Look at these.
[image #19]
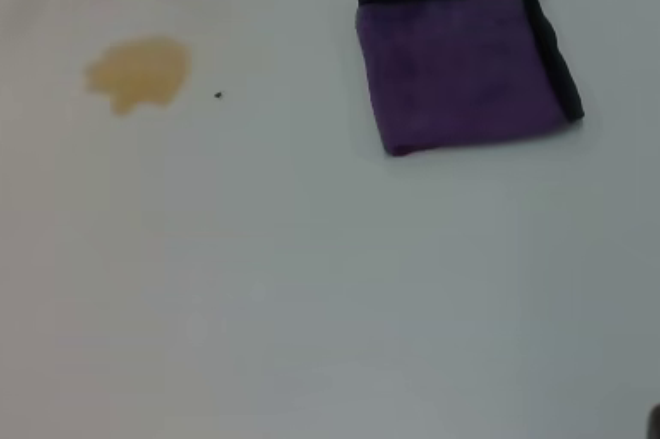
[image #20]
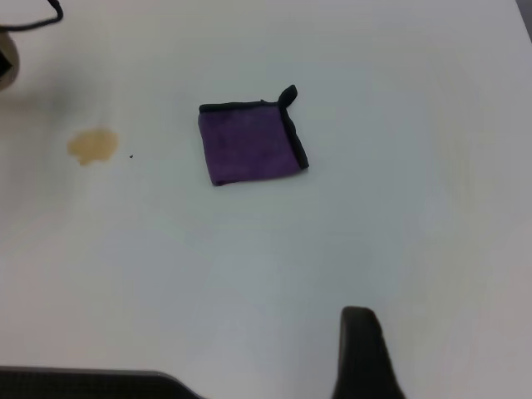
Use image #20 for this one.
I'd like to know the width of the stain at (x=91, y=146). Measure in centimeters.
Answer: A gripper closing on the stain at (x=91, y=146) needs an opening of about 5.8cm.
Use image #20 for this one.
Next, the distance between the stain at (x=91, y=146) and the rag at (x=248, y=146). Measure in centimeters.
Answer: The estimated distance from the rag at (x=248, y=146) to the stain at (x=91, y=146) is 18.3cm.
